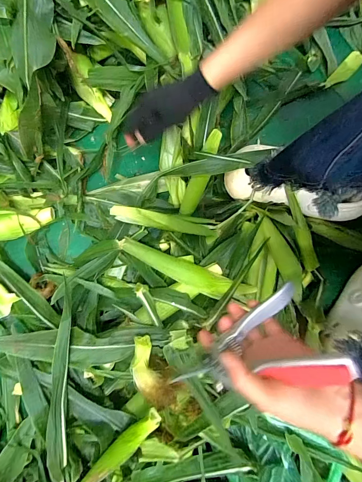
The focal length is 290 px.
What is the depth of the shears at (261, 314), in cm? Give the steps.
Edge pixels: (174, 378), (357, 378)
Physical size parallel to the image plane ≈ 18.3 cm
Size in the image = 357 − 174 = 183 px
Distance = focal length × physical size ÷ size in the image = 290 × 18.3 ÷ 183 = 29.0 cm
